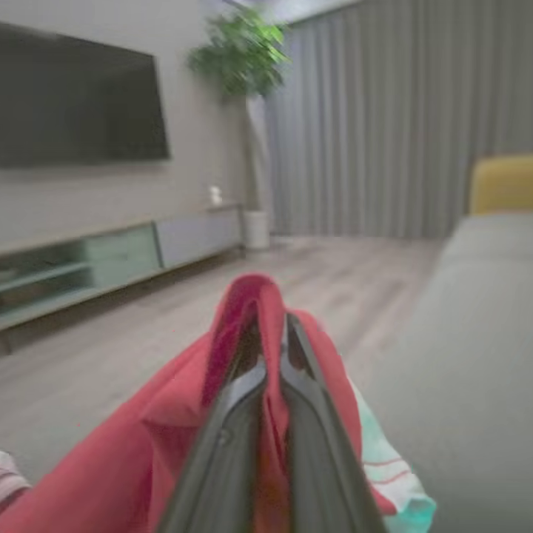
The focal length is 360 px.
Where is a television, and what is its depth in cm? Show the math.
Pixel: (66, 97)
Endpoints: (60, 35), (67, 163)
Size in the image = √((67 − 60)² + (163 − 35)²) = 128 px
Real size ≈ 71.9 cm
Depth = focal length × real size ÷ size in the image = 360 × 71.9 ÷ 128 = 202.2 cm
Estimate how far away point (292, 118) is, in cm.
369.1
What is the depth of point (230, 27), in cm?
287.9
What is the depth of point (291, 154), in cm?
381.1
